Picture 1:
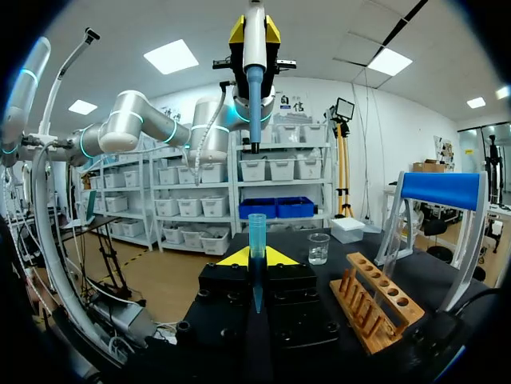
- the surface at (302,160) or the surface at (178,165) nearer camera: the surface at (302,160)
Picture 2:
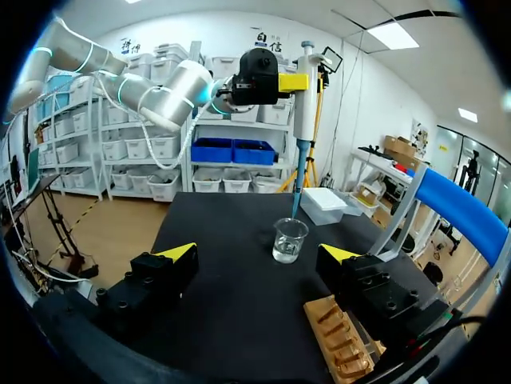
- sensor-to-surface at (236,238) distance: 1.3 ft
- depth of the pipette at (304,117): 0.7 ft
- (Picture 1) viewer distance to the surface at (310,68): 6.6 ft
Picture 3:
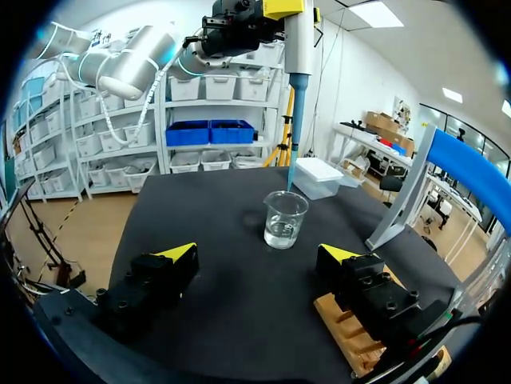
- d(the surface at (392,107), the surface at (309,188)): 14.0 ft
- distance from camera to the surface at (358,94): 7.7 ft
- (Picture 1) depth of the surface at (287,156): 7.3 ft
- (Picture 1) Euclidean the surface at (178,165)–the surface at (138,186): 2.4 ft
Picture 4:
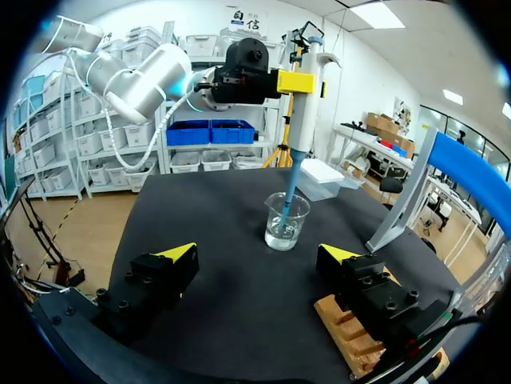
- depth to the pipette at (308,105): 0.5 ft
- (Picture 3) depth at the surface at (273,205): 0.9 ft
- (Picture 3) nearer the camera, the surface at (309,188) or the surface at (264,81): the surface at (309,188)
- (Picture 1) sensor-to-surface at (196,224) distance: 7.4 ft
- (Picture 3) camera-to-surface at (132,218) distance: 0.9 ft
